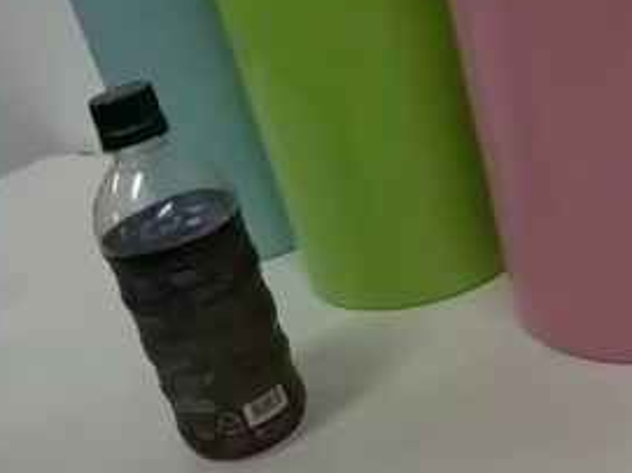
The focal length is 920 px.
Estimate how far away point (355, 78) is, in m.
0.483
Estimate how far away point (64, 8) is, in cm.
94.2
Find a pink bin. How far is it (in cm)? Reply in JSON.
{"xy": [630, 50], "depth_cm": 36.4}
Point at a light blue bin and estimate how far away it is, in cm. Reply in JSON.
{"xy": [159, 12], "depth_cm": 57.4}
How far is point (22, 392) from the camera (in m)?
0.590
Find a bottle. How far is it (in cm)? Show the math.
Position in the image: (180, 250)
Edges: (111, 89), (263, 447)
Size in the image = √((263 - 111)² + (447 - 89)²) = 389 px
Real size ≈ 18.2 cm
Distance from the camera = focal length × real size / size in the image = 920 × 18.2 / 389 = 43.0 cm
